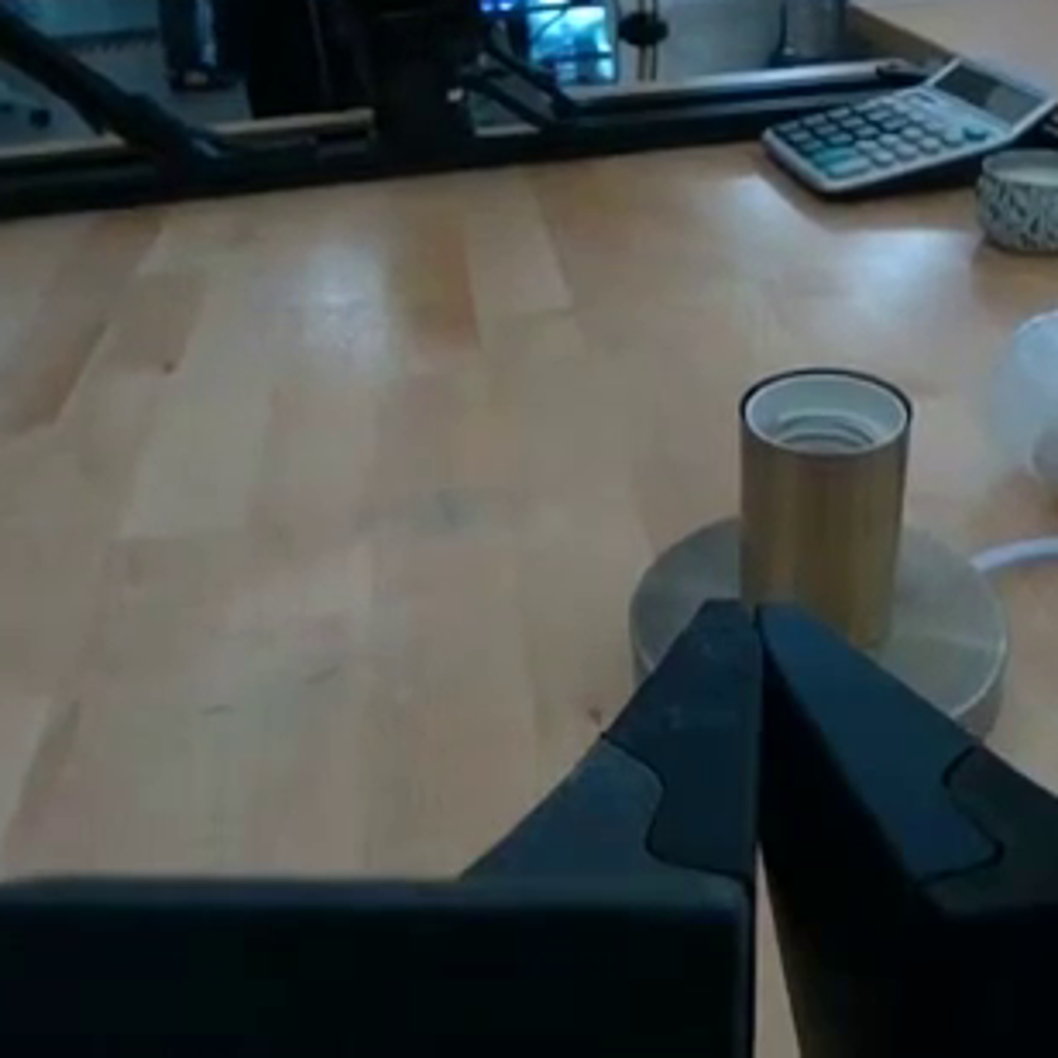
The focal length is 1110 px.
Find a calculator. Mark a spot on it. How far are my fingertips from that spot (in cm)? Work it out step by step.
Where the fingertips would meet: pixel (748, 635), depth ~ 10.9 cm
Calculator: pixel (877, 145), depth ~ 63.8 cm
Ahead = object depth - fingertip depth = 63.8 - 10.9 = 52.9 cm
Right of the fingertips ~ 12.6 cm
Down from the fingertips ~ -19.1 cm
Total distance = sqrt(ahead**2 + right**2 + down**2) = sqrt(52.9**2 + 12.6**2 + (-19.1)**2) = 57.6 cm
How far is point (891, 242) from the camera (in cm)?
56.8
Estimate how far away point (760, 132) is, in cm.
73.1
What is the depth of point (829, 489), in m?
0.251
